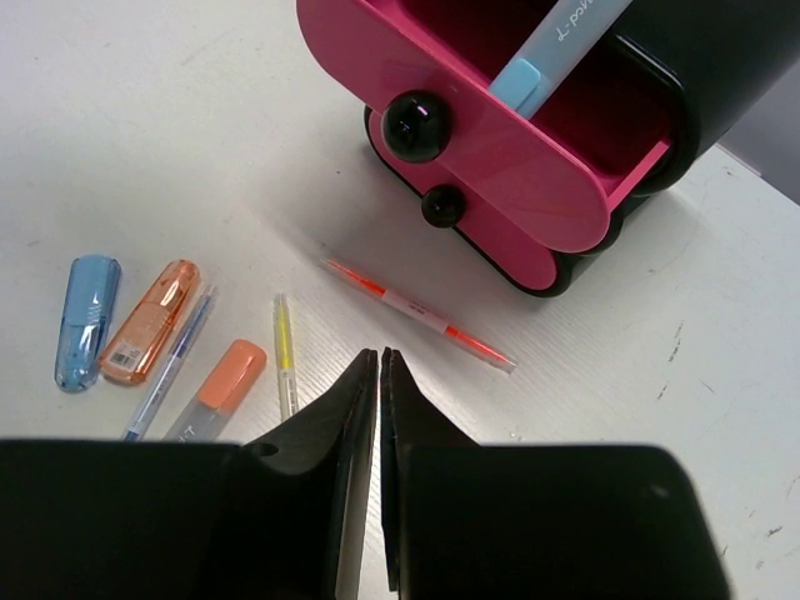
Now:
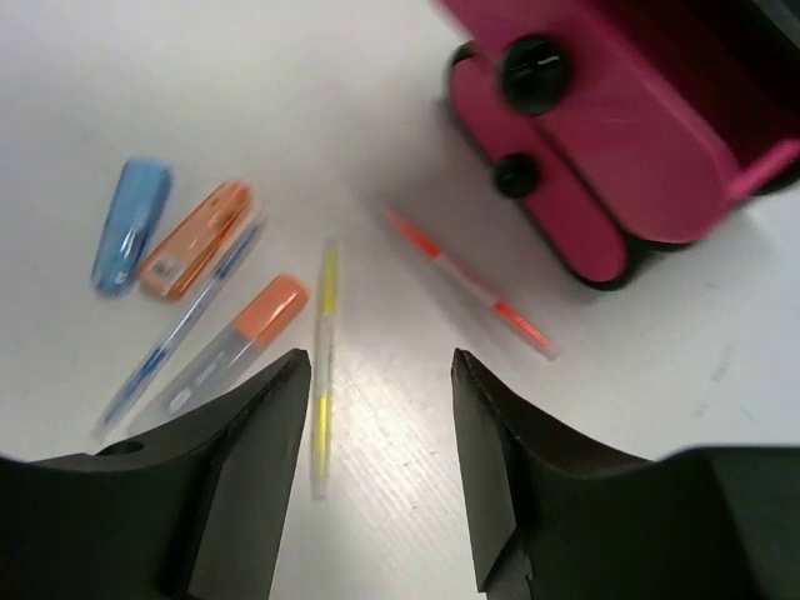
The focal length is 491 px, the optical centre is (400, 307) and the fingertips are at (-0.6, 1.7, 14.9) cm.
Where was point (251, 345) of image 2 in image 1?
[217, 413]
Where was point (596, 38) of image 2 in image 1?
[464, 89]
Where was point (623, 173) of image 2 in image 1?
[518, 199]
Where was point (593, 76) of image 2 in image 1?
[471, 121]
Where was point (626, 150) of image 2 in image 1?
[516, 179]
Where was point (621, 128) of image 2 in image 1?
[506, 160]
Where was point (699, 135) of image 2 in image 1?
[571, 158]
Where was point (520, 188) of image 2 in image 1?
[450, 216]
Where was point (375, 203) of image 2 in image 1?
[318, 254]
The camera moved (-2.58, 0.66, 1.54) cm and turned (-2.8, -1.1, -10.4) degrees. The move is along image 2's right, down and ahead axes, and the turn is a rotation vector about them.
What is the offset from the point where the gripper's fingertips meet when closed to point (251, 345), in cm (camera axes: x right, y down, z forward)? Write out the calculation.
Match in image 1: (217, 413)
Lens distortion: small
Corrected for the turn = (217, 413) rotated by (2.8, 1.1, 10.4) degrees = (215, 354)
Parallax in x = 215 - 251 = -36 px
Pixels from centre = 215 - 400 = -185 px
Depth = (focal length * move right - pixels from centre * move ahead) / parallax = (491 * (-2.58) - (-185) * 1.54) / (-36) = (-1266.78 - (-284.9)) / (-36) = -981.88 / (-36) = 27.3 cm
Right of the camera = (x - centre x) * depth / focal length = (251 - 400) * 27.3 / 491 = -8.3 cm
Down from the camera = (y - centre y) * depth / focal length = (345 - 307) * 27.3 / 491 = 2.1 cm
From the fingertips = (right, down, depth) - fingertips = (-8.3, 2.1, 27.3) - (-0.6, 1.7, 14.9) = (-7.7, 0.4, 12.4) cm
If I closed now, would that point be between the fingertips? no
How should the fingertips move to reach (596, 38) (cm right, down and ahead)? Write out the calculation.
Match in image 1: (464, 89)
Lens distortion: small
Corrected for the turn = (464, 89) rotated by (2.8, 1.1, 10.4) degrees = (517, 75)
Parallax in x = 517 - 596 = -79 px
Pixels from centre = 517 - 400 = 117 px
Depth = (focal length * move right - pixels from centre * move ahead) / parallax = (491 * (-2.58) - 117 * 1.54) / (-79) = (-1266.78 - 180.18) / (-79) = -1446.96 / (-79) = 18.3 cm
Right of the camera ~ 7.5 cm
Down from the camera ~ -10.1 cm
From the fingertips = (right, down, depth) - fingertips = (7.5, -10.1, 18.3) - (-0.6, 1.7, 14.9) = (8.1, -11.8, 3.4) cm
If I closed now, would that point be between the fingertips? no
